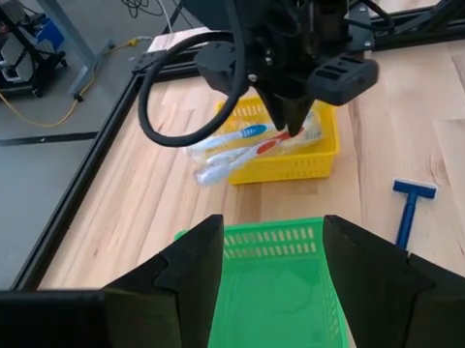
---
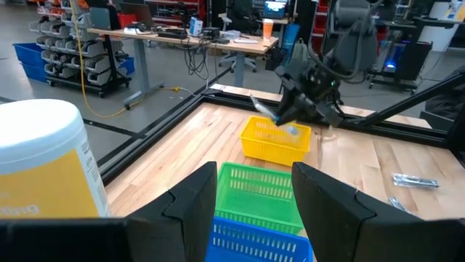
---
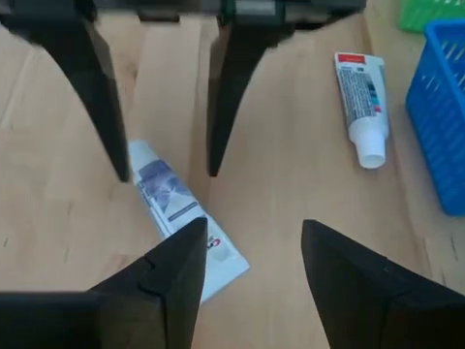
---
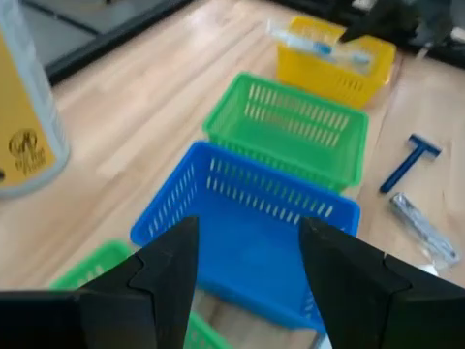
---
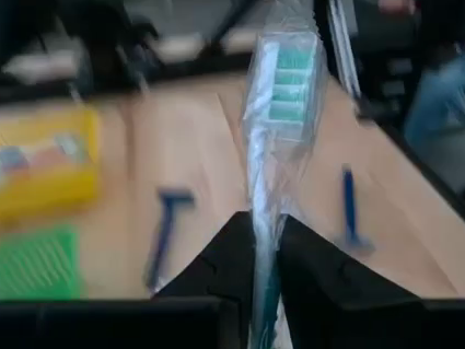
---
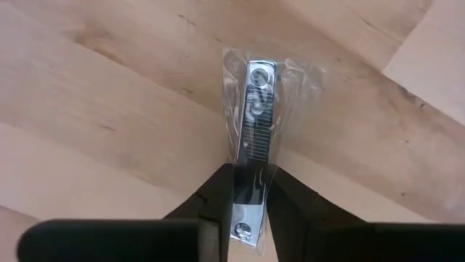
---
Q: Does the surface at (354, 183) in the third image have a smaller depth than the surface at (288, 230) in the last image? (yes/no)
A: No
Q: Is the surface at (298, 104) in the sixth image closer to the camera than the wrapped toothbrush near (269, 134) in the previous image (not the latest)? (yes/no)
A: Yes
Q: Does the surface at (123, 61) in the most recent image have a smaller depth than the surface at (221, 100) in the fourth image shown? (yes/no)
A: Yes
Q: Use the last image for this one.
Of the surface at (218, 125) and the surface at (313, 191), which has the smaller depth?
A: surface at (313, 191)
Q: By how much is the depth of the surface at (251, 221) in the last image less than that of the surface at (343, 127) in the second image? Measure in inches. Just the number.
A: 23.3
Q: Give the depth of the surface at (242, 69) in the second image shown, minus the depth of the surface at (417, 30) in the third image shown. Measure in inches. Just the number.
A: 87.1
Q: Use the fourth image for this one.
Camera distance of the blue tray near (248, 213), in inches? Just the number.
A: 12.1
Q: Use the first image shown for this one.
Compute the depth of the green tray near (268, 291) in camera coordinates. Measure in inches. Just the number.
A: 12.2
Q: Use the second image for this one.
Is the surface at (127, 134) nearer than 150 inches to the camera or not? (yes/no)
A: Yes
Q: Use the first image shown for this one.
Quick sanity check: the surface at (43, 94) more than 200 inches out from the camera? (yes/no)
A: No
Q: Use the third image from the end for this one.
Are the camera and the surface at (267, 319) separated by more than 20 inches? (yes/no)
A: No
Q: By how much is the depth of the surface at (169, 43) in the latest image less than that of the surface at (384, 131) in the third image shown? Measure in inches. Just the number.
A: 4.3
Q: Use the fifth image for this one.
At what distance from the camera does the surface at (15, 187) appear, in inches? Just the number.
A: 14.0
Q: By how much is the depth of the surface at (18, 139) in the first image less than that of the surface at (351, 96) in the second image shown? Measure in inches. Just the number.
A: 34.2
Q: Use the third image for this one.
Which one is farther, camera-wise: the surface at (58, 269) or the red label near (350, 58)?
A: red label near (350, 58)
